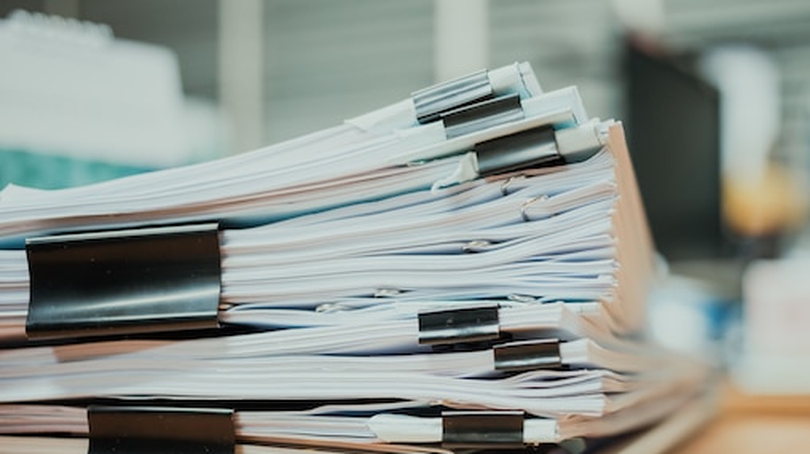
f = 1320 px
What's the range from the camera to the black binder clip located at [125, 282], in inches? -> 13.7 inches
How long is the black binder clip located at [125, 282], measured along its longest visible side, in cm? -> 5.0 centimetres
